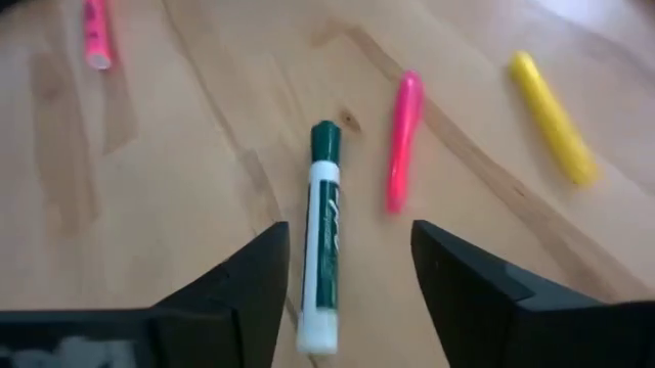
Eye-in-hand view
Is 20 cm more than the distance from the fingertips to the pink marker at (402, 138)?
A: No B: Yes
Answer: B
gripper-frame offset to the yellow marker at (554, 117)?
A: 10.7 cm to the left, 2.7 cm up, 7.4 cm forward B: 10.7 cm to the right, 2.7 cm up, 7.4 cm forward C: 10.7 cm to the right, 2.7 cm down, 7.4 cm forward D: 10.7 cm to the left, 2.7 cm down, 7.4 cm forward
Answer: B
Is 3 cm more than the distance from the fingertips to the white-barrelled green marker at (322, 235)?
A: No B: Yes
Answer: A
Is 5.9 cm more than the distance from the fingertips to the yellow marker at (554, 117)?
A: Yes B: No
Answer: B
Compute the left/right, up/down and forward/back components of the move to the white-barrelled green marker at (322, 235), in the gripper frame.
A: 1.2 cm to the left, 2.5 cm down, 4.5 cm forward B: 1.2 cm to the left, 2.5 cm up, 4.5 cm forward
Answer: A
